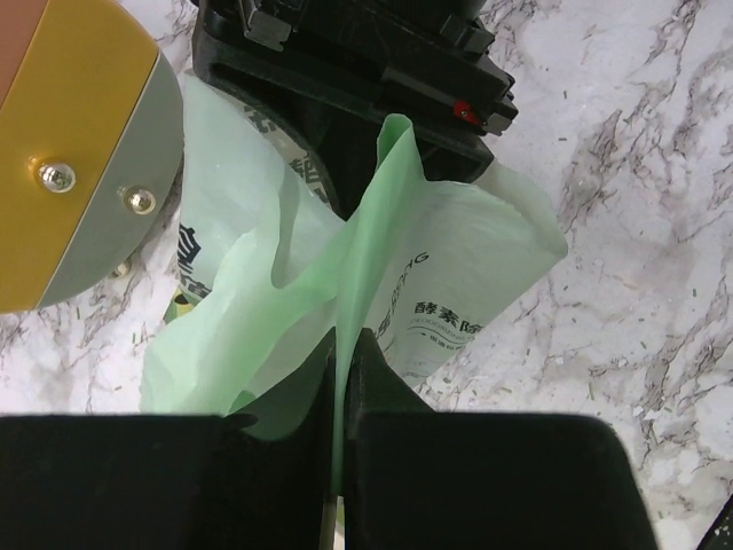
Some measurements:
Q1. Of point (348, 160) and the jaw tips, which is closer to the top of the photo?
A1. Point (348, 160).

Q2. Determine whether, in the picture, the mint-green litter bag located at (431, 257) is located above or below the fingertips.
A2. Above.

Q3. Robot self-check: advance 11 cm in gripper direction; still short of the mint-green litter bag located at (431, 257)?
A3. Nope.

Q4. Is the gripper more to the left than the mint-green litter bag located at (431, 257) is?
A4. Yep.

